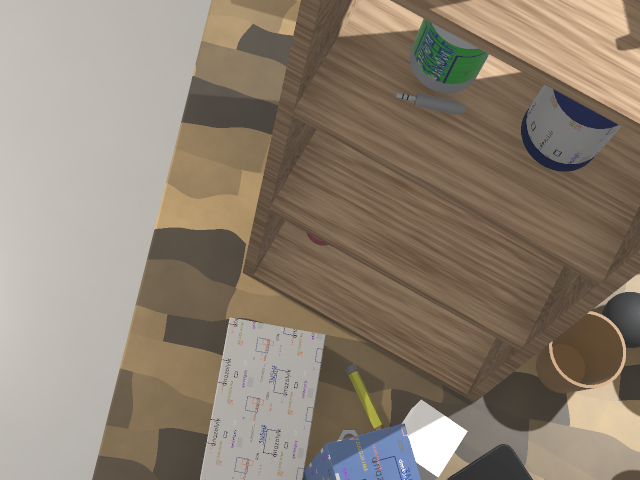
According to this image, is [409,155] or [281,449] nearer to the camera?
[409,155]

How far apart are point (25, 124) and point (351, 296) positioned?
85.0 cm

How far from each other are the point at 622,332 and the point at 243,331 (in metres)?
0.373

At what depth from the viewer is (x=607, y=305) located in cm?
129.1

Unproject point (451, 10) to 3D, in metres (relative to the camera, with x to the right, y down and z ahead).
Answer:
(0.070, -0.123, 0.691)

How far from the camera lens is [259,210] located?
1105 millimetres

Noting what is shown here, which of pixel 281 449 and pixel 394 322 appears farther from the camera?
pixel 394 322

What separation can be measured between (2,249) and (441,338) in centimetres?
84.6

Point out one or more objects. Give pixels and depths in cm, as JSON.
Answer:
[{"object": "cube", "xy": [432, 439], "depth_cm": 121.0}, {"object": "cup", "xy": [583, 356], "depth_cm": 130.0}]

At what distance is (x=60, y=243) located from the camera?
1.901 m

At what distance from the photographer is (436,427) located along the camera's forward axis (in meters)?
1.214

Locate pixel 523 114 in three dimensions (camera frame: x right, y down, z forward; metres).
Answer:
(0.143, -0.088, 0.908)

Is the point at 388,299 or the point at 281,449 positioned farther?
the point at 388,299

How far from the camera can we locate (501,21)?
693 mm

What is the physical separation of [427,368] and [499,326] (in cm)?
20.8

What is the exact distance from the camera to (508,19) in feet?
2.276

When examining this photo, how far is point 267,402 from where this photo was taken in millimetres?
1218

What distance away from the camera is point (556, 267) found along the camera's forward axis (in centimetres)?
109.9
